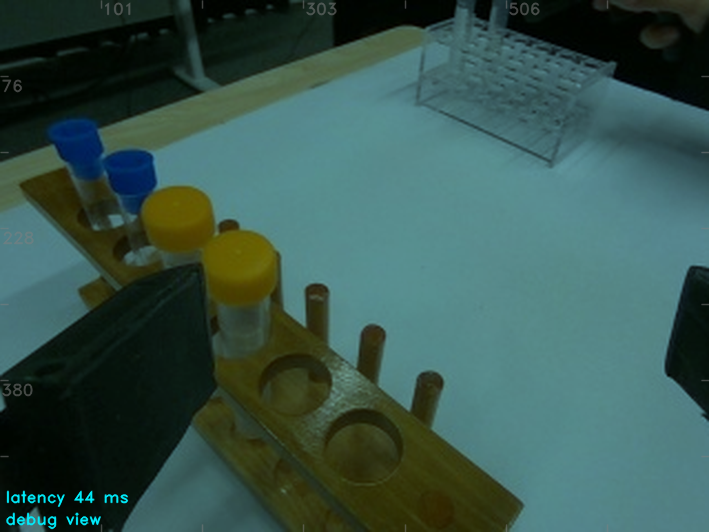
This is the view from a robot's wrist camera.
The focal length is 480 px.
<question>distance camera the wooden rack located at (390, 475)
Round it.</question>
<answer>13 cm</answer>
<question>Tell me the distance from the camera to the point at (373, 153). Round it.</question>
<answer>41 cm</answer>
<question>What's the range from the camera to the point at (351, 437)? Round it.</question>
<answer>15 cm</answer>
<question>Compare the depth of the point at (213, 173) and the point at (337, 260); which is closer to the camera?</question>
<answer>the point at (337, 260)</answer>
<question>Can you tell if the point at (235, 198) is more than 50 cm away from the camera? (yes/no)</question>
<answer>no</answer>
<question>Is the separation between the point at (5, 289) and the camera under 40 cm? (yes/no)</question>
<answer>yes</answer>
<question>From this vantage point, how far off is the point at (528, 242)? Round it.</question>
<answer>34 cm</answer>
